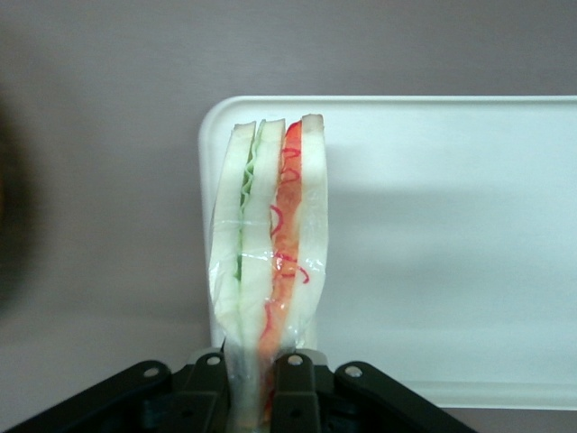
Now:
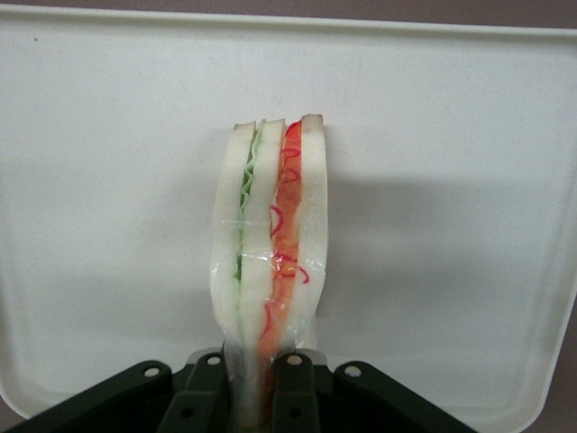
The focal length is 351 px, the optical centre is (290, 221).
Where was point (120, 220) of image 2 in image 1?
hidden
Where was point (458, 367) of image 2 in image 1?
out of view
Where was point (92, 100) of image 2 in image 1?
hidden
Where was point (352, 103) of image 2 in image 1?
[507, 151]
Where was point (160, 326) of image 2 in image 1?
[343, 323]
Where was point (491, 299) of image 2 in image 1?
out of view
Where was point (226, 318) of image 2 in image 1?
moved
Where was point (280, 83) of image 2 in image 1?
[454, 138]
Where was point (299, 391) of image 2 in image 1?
on the gripper
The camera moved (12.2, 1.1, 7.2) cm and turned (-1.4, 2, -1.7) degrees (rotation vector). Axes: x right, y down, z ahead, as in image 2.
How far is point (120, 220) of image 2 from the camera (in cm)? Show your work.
Match in image 1: hidden, so can't triangulate
Depth ≈ 21.8 cm
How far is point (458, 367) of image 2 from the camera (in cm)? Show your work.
Match in image 1: out of view, so can't triangulate
Depth ≈ 24.4 cm
